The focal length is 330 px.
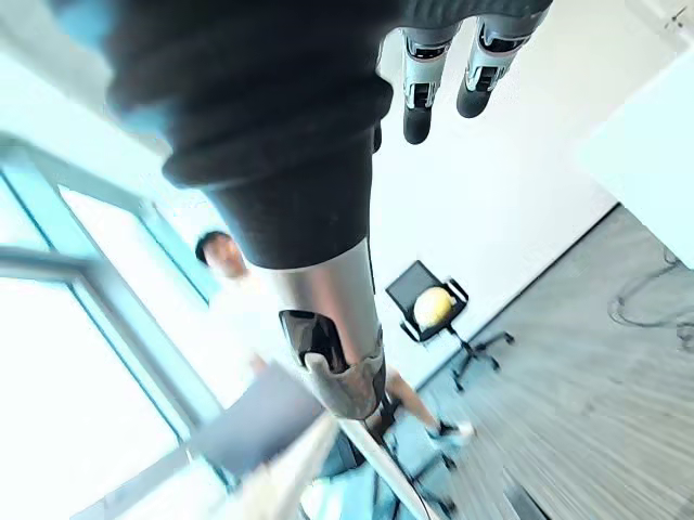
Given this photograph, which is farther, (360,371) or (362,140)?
(360,371)

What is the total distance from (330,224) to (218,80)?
0.040 meters

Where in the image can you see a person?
(233, 294)

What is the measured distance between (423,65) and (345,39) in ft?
0.478

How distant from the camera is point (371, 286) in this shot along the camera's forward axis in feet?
0.312

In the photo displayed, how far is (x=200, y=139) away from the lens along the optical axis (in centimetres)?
4.6

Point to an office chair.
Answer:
[428,298]

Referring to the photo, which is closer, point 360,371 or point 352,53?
point 352,53

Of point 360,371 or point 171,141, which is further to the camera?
point 360,371

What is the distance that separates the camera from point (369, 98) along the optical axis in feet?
0.160

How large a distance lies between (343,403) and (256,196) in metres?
0.076

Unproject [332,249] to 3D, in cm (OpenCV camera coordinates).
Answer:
(-0.2, -0.6, 8.1)

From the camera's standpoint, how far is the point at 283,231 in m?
0.076

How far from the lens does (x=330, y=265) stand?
0.083 metres

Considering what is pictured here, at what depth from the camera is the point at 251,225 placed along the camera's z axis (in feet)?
0.253

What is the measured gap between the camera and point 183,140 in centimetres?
4.7

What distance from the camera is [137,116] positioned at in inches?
1.82

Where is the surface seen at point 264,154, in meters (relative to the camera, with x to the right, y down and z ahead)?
(-0.011, -0.017, 0.047)
